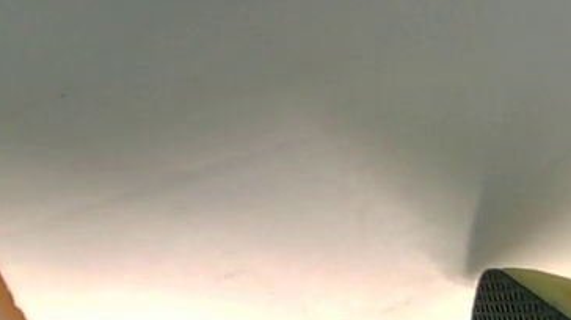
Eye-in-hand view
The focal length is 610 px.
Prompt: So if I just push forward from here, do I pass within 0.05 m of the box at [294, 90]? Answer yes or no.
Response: Yes.

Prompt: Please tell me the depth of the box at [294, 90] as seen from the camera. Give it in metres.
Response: The box at [294, 90] lies at roughly 0.077 m from the camera.

